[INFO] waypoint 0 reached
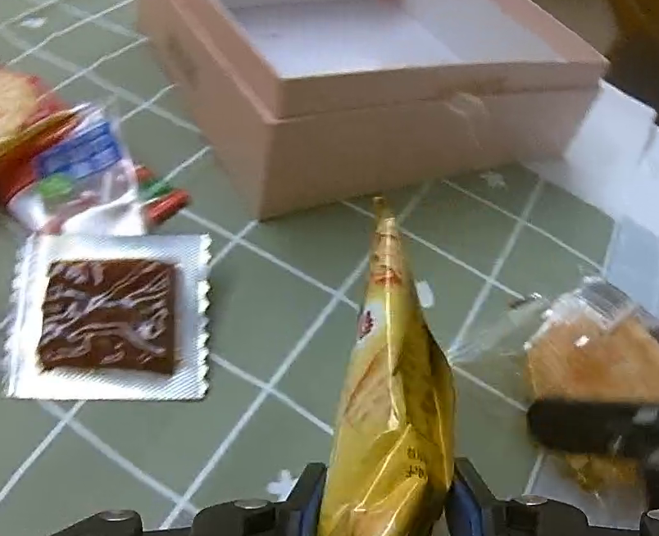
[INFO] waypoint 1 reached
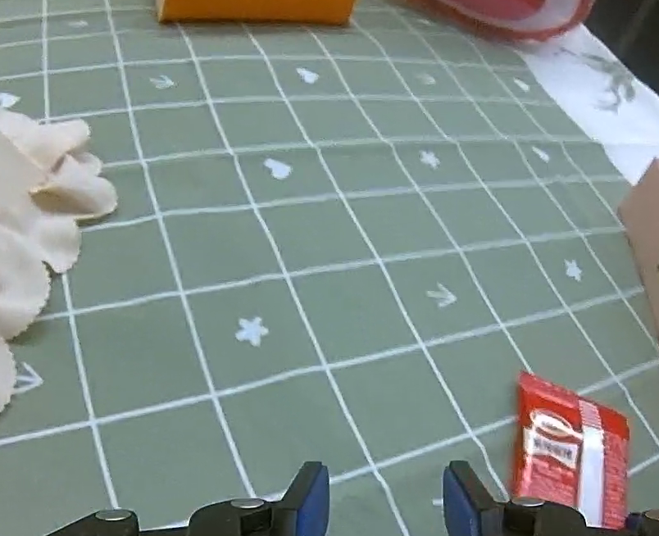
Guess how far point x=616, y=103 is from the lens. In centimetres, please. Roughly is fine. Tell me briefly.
It's about 54 cm away.
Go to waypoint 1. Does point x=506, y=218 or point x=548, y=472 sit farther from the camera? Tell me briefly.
I'd go with point x=506, y=218.
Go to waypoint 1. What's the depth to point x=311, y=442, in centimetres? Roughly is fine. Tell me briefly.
It's about 24 cm away.
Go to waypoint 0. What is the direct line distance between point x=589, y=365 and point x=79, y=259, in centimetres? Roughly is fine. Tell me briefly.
They're about 18 cm apart.
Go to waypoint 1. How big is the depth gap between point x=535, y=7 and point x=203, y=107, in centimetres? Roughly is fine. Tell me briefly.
Point x=535, y=7 is farther by 16 cm.
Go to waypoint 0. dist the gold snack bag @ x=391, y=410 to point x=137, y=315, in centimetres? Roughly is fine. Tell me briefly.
~12 cm
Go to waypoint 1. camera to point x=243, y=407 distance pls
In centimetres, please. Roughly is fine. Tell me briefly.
24 cm, roughly.
